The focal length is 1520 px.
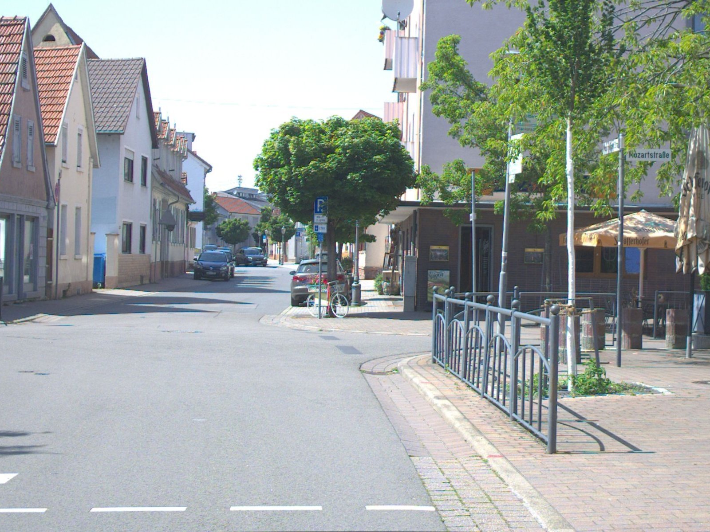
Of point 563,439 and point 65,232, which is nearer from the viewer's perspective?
point 563,439

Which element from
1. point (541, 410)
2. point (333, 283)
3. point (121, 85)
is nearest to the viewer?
point (541, 410)

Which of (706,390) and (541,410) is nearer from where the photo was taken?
(541,410)

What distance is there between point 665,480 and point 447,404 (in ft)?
17.3

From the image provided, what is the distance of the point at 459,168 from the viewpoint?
117ft

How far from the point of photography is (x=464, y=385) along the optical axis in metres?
16.5

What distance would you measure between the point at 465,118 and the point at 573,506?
1037 inches

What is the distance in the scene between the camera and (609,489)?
9156 mm

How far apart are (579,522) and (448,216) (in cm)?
3237

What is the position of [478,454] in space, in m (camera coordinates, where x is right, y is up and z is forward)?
(0.91, -1.38, 11.23)

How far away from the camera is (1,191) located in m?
37.2

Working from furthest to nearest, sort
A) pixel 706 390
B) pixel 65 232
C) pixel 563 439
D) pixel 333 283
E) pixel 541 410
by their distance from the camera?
pixel 65 232 > pixel 333 283 > pixel 706 390 > pixel 541 410 > pixel 563 439

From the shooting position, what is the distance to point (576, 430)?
40.3 ft

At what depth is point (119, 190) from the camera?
57417 mm

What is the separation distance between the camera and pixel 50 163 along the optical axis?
140 ft

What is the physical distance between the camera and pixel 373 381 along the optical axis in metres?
18.3

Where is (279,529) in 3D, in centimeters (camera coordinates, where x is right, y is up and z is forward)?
(-39, -137, 795)

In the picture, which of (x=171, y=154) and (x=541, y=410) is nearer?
(x=541, y=410)

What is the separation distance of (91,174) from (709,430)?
125 ft

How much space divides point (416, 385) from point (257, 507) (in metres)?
9.78

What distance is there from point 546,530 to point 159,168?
57933 millimetres

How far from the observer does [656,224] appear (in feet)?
110

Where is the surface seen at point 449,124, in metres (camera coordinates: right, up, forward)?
(2.52, 3.72, 40.37)
